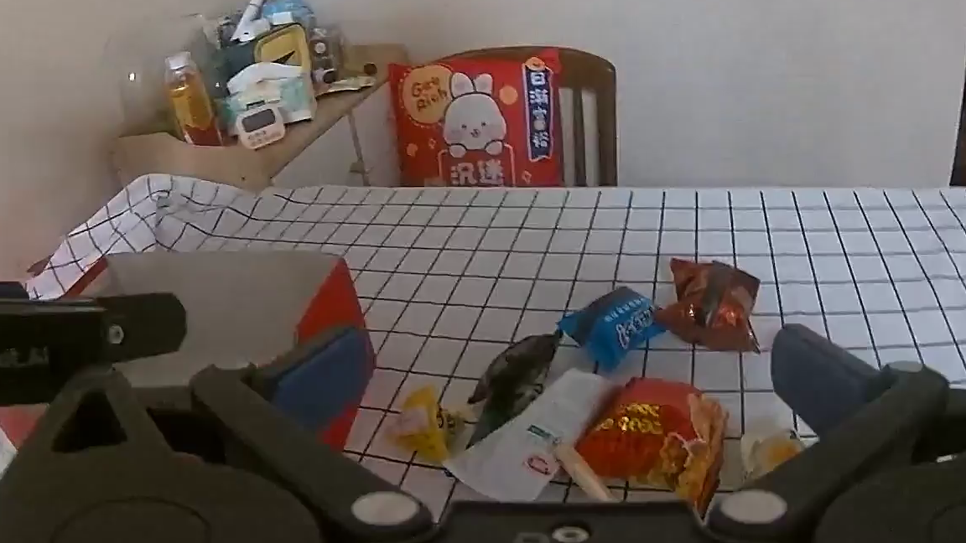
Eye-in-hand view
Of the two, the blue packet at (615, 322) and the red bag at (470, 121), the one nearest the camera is the blue packet.
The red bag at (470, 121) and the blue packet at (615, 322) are 32 in apart.
